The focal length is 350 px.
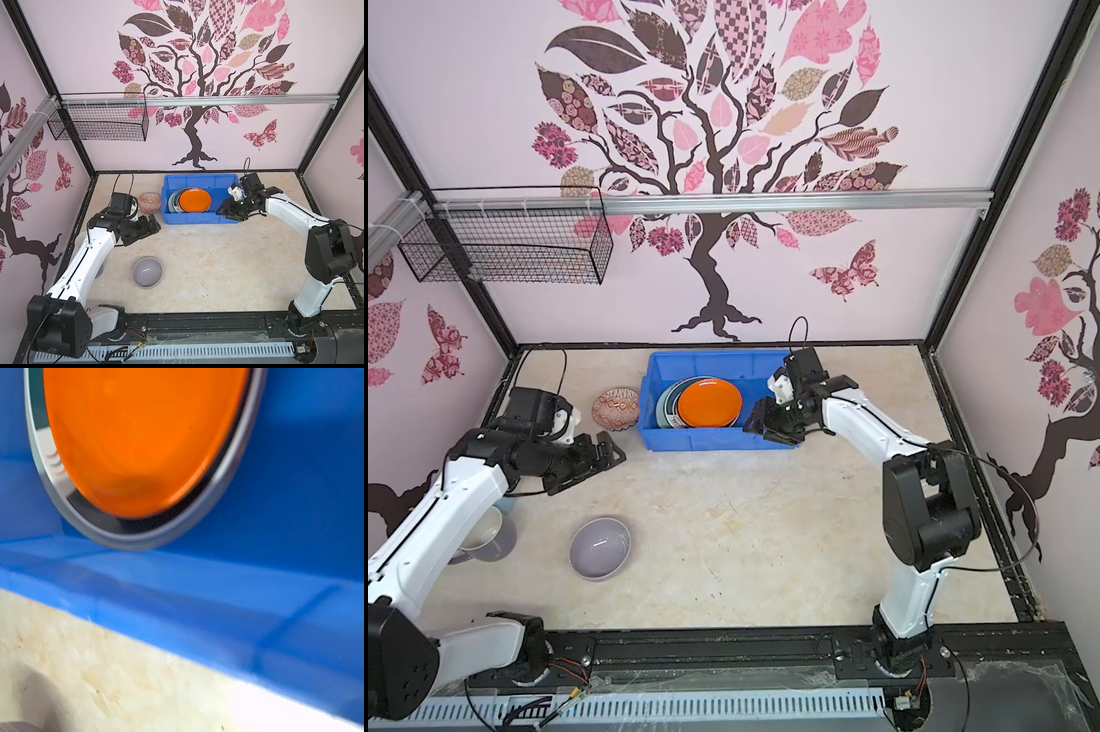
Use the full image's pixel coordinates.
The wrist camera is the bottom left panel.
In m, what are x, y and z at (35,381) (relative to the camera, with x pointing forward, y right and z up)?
(0.257, -0.101, 0.108)

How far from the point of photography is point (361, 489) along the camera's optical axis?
0.536ft

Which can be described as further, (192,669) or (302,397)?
(192,669)

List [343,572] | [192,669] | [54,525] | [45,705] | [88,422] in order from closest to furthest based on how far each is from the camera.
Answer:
[343,572], [88,422], [192,669], [54,525], [45,705]

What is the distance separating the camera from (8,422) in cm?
27.8

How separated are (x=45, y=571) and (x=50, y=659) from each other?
0.216 meters

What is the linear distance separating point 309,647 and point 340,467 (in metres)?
0.100

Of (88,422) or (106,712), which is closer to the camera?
(88,422)

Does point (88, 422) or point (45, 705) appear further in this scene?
point (45, 705)

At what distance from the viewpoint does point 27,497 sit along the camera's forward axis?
29.1 centimetres

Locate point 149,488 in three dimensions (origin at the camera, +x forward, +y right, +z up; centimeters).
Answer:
(19.1, -1.7, 3.0)

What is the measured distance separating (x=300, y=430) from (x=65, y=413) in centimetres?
14.4

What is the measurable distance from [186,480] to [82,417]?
0.092 m

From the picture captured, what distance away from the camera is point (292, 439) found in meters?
0.182

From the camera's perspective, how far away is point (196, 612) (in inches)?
5.14

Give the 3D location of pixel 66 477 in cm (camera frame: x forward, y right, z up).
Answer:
(25.1, -8.0, 4.6)

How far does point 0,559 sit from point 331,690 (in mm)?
202

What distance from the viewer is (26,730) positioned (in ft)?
1.187

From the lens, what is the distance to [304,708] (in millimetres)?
195

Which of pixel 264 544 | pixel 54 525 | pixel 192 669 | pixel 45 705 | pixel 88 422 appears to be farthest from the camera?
pixel 45 705

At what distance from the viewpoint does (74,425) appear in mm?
226

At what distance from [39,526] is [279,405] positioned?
0.685ft

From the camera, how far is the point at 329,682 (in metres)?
0.088
